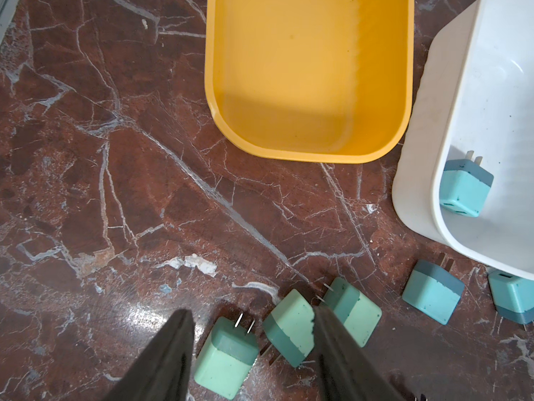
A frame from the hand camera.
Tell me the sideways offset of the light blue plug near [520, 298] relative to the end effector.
The left-right offset of the light blue plug near [520, 298] with respect to the end effector is 28.6 cm right.

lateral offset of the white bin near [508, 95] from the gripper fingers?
Measured left/right from the fingertips, the white bin sits 30.7 cm right.

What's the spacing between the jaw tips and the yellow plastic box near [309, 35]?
The distance from the fingertips to the yellow plastic box is 25.0 cm.

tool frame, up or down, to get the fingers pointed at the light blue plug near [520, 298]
In the gripper frame, the vertical direction toward the light blue plug near [520, 298] is down.

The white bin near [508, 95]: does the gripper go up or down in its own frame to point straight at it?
For pointing at the white bin near [508, 95], the required vertical shift in the tool frame is up.

